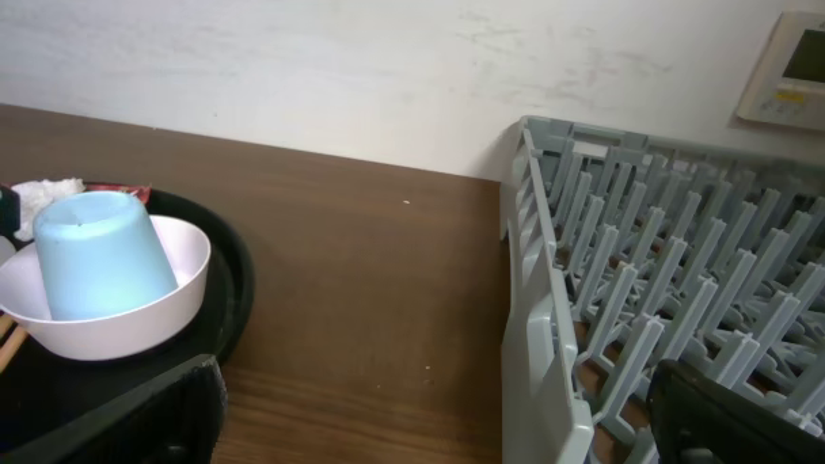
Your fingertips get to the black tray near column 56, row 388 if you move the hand 22.8 cm to the left, 13.3 cm down and 12.5 cm forward.
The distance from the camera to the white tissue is 38.2 cm.
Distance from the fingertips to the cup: 26.1 cm.
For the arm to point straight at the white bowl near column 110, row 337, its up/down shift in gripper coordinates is 10.8 cm down.
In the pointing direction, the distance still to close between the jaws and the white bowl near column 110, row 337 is 14.2 cm.
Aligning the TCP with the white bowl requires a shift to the left.
